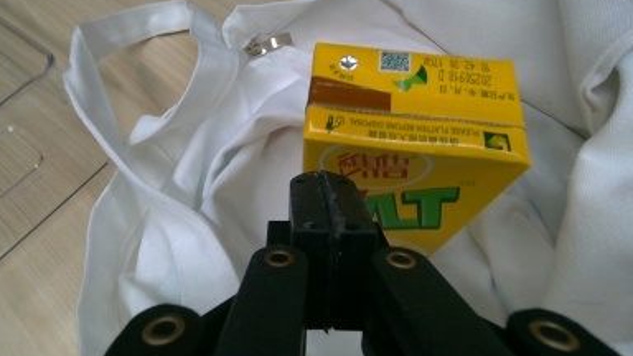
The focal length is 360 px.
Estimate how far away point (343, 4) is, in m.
0.24
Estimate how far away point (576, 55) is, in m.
0.14
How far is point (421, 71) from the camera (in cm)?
11.1
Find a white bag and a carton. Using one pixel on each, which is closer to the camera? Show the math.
White bag: at (206, 190), depth ~ 18.5 cm
Carton: at (412, 140), depth ~ 10.1 cm
Comparison: 10.1 < 18.5
Answer: carton
